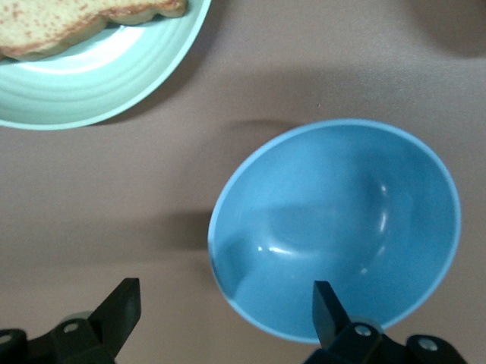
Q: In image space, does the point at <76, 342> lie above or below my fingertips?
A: below
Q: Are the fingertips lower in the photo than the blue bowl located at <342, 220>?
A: yes
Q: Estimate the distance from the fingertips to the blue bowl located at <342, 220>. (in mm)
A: 95
